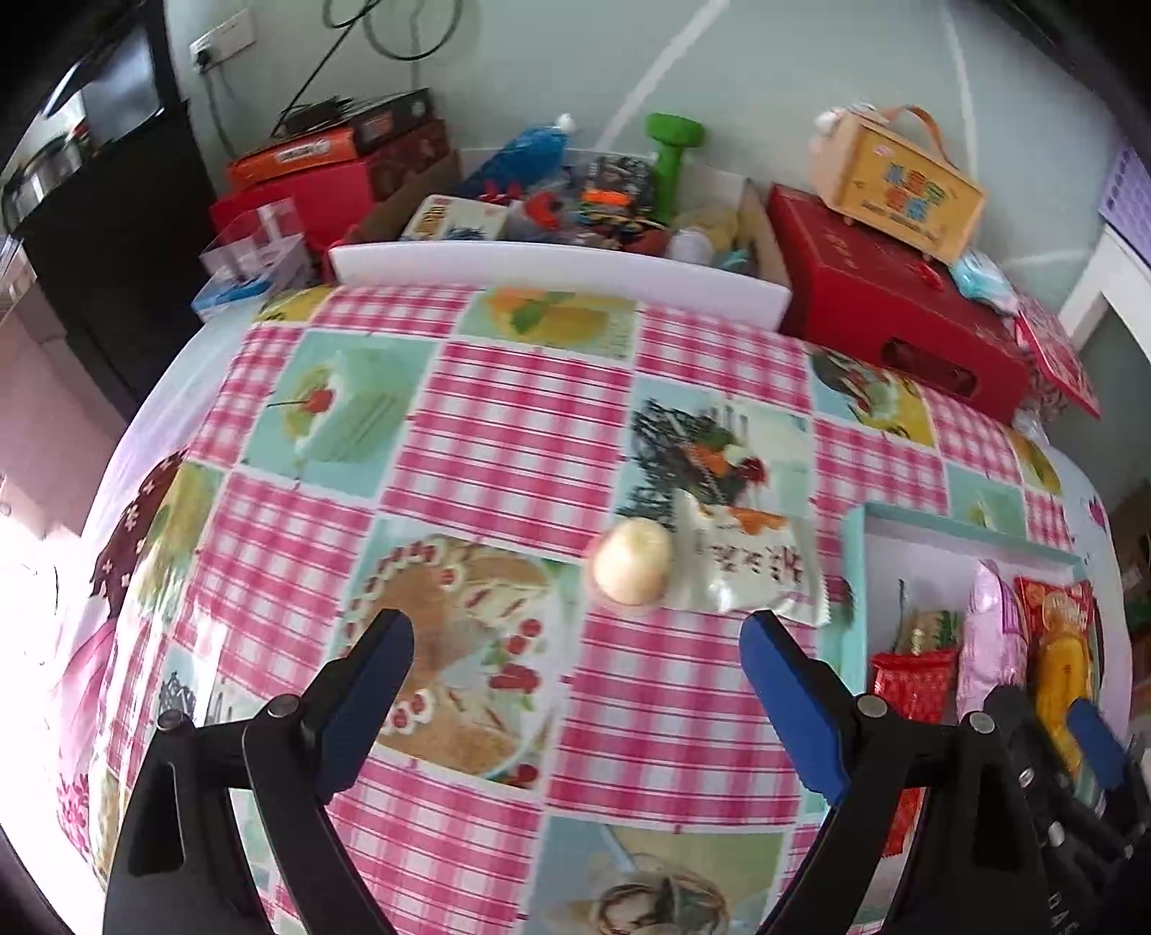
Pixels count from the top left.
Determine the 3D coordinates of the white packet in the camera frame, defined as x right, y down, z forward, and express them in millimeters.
86, 36, 203
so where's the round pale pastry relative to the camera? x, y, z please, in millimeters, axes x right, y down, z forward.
25, 34, 192
